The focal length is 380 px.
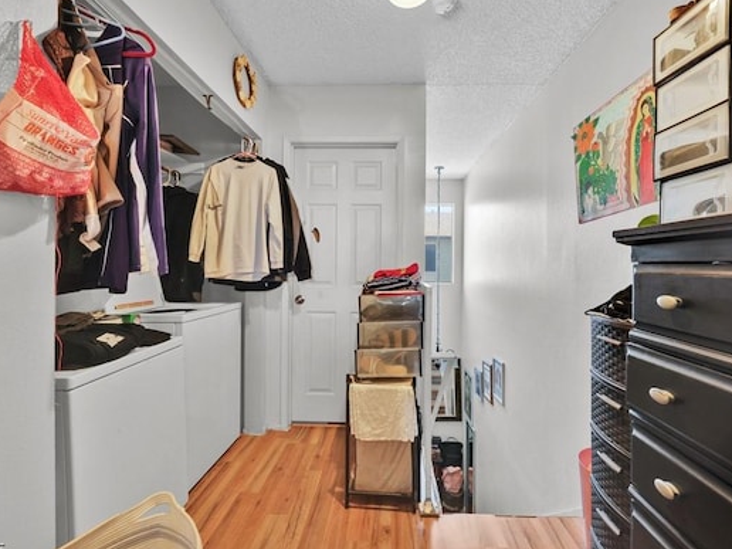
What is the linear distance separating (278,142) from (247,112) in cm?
42

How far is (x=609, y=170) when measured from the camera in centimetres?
184

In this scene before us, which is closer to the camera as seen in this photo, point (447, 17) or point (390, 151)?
point (447, 17)

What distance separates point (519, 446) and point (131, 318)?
2.88m

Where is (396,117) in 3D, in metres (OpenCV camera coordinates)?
(0.23, -1.17, 2.80)

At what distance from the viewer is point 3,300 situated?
0.91 m

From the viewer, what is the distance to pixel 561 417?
2292mm

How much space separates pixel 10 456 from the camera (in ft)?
3.01

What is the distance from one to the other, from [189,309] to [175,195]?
749 millimetres

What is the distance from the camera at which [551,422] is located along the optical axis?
2452mm

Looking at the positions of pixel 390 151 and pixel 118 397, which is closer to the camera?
pixel 118 397

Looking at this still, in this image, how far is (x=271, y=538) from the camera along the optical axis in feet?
5.51

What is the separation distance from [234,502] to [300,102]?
257 cm

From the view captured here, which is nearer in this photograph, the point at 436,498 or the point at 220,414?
the point at 436,498

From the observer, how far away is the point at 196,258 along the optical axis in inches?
88.2

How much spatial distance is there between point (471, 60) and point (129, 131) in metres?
2.06

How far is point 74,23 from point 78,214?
57cm

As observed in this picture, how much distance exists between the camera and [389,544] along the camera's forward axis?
164 centimetres

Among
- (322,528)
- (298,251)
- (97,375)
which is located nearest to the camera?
(97,375)

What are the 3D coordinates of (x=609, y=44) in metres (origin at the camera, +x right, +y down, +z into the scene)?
(1.21, -1.14, 1.83)

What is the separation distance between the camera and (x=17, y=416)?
3.08ft

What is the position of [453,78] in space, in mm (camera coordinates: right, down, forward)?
(623, -1389, 2652)

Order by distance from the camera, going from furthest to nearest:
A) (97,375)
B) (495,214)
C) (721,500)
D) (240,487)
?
1. (495,214)
2. (240,487)
3. (97,375)
4. (721,500)
